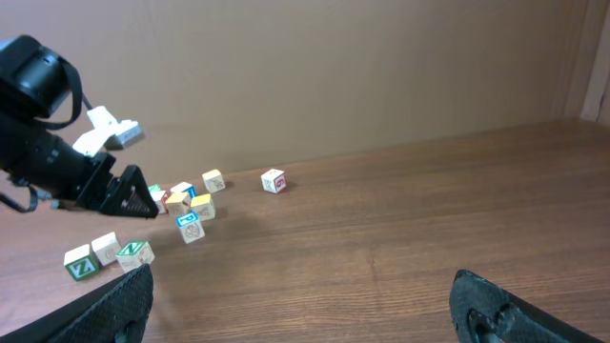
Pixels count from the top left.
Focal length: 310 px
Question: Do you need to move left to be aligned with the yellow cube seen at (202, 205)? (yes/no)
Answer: Yes.

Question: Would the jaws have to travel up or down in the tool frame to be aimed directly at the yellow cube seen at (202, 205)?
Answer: down

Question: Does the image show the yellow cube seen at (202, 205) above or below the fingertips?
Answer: Above.

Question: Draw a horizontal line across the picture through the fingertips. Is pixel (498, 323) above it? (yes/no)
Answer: No.

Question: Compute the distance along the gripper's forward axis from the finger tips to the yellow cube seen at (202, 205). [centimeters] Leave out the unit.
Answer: 34.3

